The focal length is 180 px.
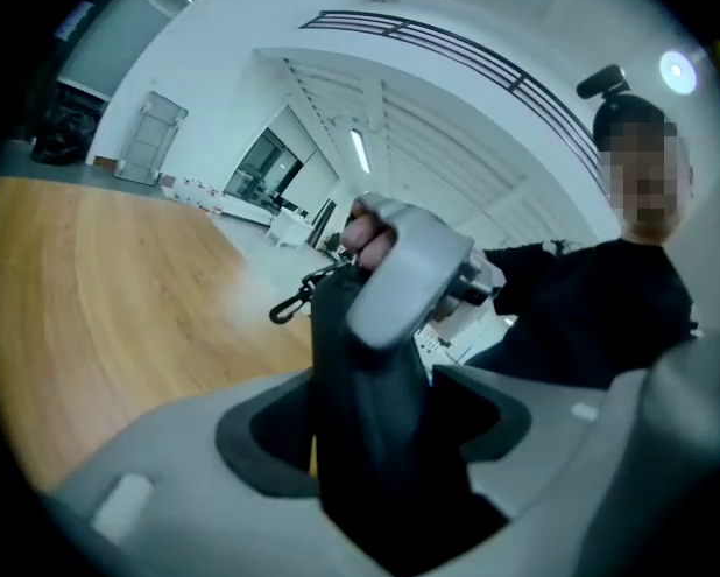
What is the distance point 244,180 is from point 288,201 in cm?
140.1

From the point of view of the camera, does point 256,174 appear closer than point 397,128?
No

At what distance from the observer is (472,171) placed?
152.4 cm

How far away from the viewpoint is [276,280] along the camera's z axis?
9.255 feet

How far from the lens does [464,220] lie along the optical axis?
2.52 metres

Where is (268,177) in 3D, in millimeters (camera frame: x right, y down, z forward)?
(-2131, -2513, 3379)

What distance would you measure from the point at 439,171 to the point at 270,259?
317.7 centimetres

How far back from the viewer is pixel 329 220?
553.2cm

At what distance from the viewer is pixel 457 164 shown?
5.267 ft

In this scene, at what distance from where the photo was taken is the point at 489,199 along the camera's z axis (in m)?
1.66

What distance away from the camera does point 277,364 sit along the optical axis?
0.33 metres

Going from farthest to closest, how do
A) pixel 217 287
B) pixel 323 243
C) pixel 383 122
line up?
1. pixel 323 243
2. pixel 383 122
3. pixel 217 287

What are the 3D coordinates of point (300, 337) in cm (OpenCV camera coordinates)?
(-16.1, 13.1, 45.2)

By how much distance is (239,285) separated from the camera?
435 millimetres

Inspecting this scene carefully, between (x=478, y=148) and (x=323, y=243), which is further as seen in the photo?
(x=323, y=243)

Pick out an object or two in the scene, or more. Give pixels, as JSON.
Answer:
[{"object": "case", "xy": [375, 381]}, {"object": "small black clip", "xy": [296, 298]}]

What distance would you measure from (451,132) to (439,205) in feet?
4.97

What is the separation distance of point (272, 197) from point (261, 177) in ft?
2.23
